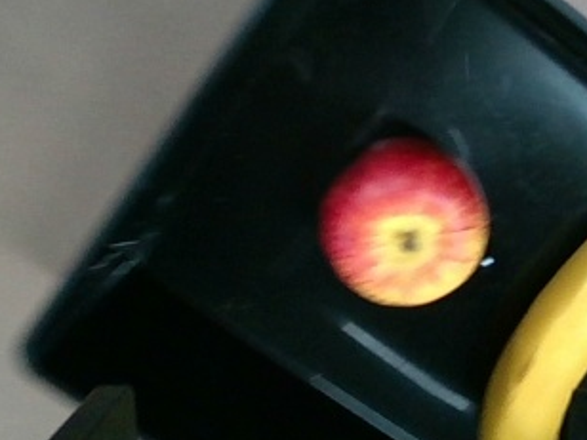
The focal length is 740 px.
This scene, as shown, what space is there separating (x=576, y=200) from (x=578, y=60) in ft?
0.246

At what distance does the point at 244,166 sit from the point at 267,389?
0.115 metres

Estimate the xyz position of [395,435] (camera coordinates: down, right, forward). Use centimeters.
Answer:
(12.0, 5.8, 42.0)

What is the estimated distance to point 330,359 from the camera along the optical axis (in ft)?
1.348

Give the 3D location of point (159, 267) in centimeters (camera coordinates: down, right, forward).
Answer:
(2.4, -6.9, 40.5)

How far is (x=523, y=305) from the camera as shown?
38.6cm

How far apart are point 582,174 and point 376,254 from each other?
12.4 centimetres

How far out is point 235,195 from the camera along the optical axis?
387 millimetres

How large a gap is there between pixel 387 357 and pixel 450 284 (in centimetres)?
10.2

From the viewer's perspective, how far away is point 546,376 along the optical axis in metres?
0.349

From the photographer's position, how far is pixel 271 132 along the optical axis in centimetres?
37.3

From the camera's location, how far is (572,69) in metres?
0.339

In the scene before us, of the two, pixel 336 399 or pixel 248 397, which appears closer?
pixel 248 397

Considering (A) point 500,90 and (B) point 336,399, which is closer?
(A) point 500,90

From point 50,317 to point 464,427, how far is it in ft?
0.755

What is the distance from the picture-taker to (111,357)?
0.348 meters

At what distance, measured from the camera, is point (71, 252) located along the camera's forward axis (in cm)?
41.1

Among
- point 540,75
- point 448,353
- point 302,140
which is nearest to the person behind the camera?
point 540,75

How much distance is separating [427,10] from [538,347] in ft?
0.560

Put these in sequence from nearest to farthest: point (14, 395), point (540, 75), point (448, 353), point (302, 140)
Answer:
point (540, 75)
point (302, 140)
point (448, 353)
point (14, 395)

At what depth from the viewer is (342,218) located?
0.314 meters

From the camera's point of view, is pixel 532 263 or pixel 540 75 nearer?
pixel 540 75

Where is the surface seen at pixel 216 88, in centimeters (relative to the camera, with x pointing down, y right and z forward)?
(-5.0, -2.8, 28.1)
